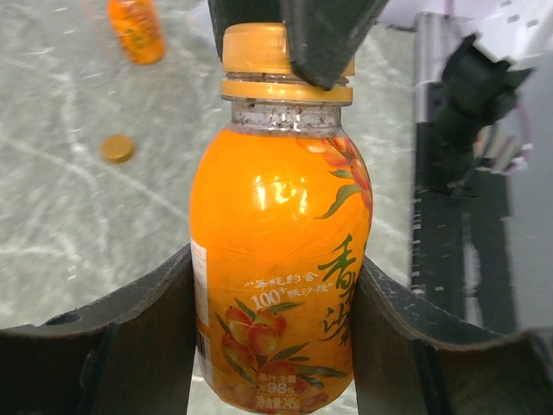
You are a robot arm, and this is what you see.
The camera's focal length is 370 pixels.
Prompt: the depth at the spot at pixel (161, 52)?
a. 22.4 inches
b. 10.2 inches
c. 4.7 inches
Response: a.

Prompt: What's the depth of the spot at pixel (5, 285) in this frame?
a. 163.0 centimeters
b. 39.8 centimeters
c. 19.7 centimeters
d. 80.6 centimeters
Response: b.

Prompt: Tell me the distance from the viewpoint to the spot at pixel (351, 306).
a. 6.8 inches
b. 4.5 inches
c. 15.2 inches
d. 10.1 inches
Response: b.

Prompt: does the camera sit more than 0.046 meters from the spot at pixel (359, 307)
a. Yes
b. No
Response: a.

